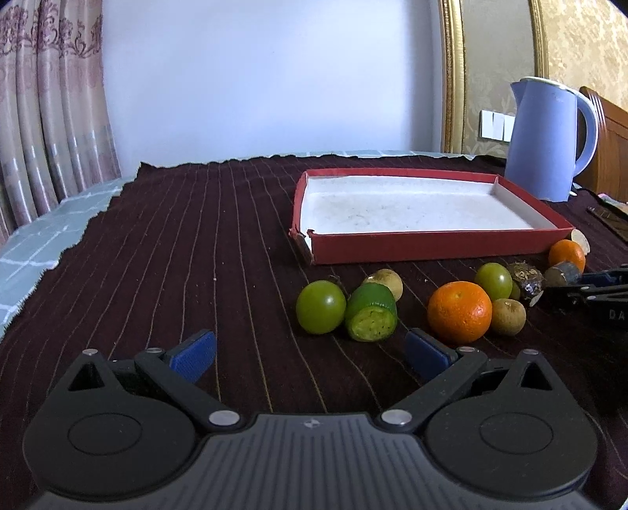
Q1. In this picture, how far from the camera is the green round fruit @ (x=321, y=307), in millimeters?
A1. 175mm.

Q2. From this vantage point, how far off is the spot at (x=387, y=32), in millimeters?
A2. 694mm.

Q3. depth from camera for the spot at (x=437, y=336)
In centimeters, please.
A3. 17.2cm.

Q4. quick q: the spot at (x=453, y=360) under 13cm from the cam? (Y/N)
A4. Y.

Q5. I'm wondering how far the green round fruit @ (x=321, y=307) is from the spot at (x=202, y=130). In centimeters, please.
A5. 95.7cm.

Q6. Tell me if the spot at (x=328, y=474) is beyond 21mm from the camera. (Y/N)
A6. Y.

